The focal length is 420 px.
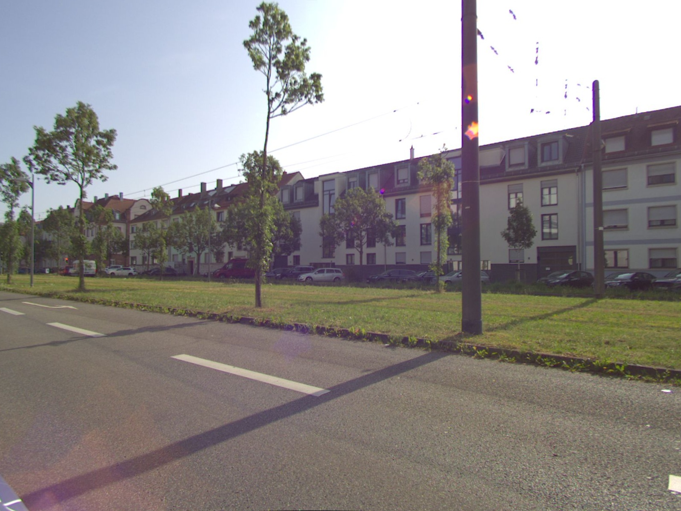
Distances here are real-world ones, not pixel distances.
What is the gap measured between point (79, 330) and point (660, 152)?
38165 mm

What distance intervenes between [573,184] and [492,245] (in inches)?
312

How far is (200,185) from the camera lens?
74.7 meters

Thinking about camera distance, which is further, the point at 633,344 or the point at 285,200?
the point at 285,200

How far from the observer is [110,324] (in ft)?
34.3

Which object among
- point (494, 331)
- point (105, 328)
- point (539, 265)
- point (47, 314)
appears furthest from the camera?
point (539, 265)

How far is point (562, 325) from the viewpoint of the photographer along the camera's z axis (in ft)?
30.4

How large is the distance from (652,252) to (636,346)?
32.0m

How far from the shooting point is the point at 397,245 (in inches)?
1814

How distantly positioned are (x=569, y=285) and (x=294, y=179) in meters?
43.7

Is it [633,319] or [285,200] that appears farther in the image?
[285,200]

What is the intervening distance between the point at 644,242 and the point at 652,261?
143cm

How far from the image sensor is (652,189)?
3273cm

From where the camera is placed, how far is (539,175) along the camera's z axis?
37006 millimetres

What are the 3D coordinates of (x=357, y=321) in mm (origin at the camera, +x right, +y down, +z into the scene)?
(350, 1380, 9165)

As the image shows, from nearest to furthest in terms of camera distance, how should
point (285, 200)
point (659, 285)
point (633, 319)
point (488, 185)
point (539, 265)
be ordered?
point (633, 319)
point (659, 285)
point (539, 265)
point (488, 185)
point (285, 200)

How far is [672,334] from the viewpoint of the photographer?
8343 millimetres

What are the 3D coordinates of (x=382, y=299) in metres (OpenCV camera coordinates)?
(1.68, 1.74, 17.27)

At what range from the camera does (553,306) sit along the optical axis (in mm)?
14725

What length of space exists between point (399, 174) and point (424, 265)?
33.1 feet

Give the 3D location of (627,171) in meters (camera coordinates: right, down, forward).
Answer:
(21.69, -6.17, 33.61)

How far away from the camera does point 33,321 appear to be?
36.4 ft

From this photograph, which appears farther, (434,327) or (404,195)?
(404,195)
